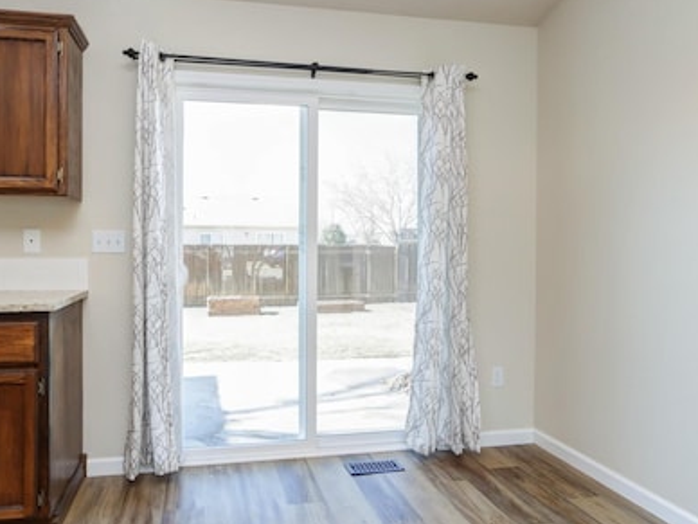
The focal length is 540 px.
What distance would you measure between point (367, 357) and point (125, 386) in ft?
4.72

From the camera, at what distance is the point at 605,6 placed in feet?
9.58

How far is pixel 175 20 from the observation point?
285cm

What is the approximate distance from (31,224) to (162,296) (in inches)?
30.7

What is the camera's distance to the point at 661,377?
263 cm

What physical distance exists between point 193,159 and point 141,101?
43 cm

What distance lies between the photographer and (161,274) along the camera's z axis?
2746 mm

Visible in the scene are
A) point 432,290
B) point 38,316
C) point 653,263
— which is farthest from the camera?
point 432,290

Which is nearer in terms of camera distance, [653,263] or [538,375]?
[653,263]

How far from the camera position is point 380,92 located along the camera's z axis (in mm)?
3194

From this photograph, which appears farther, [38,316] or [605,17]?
[605,17]

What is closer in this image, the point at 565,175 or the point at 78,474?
the point at 78,474

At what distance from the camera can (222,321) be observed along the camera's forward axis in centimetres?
306

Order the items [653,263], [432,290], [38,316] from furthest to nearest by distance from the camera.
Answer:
[432,290], [653,263], [38,316]

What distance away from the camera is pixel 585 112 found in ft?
10.1

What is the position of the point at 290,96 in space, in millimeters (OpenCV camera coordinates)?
(-348, -959, 3074)

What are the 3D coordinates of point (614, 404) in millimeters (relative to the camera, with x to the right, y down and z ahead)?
(1357, 733, 2894)

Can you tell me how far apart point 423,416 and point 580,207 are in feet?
4.89

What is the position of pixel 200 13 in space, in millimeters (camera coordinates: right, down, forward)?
(-826, -1371, 2886)

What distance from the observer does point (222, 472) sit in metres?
2.90

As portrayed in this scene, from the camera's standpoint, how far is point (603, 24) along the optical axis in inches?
116

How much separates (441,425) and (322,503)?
3.13 feet

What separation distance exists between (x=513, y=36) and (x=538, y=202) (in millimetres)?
1047
